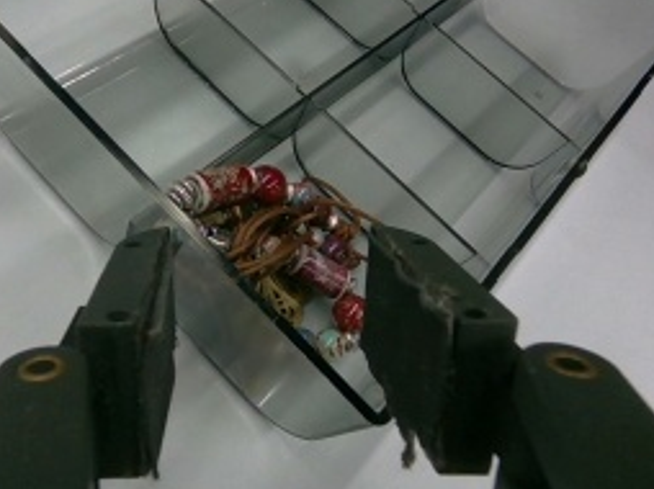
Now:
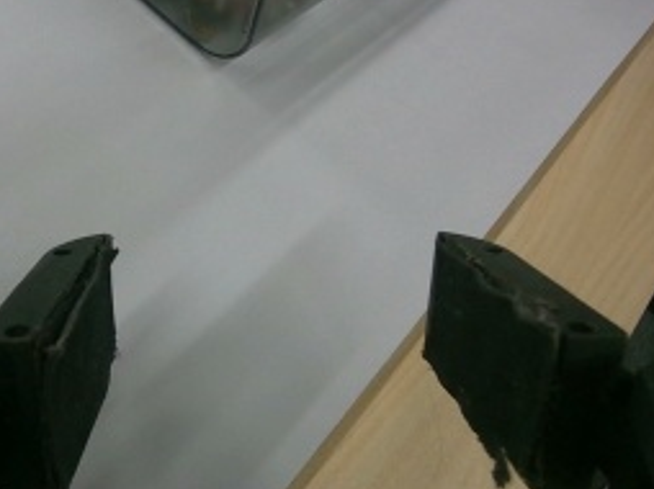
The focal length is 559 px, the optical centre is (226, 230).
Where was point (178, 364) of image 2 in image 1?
out of view
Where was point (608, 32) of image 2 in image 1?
out of view
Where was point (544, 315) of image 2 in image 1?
on the gripper
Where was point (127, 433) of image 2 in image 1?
out of view
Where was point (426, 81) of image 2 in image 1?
hidden
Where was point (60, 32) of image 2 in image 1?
hidden
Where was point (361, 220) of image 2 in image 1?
out of view
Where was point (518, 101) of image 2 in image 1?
hidden
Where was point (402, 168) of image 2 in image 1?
out of view
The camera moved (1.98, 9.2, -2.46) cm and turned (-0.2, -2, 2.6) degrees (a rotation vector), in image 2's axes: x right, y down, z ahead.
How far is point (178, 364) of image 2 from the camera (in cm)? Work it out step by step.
Match in image 1: out of view, so can't triangulate
Estimated depth ≈ 11.8 cm
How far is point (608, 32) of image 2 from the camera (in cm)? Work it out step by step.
Match in image 1: out of view, so can't triangulate
Estimated depth ≈ 20.1 cm
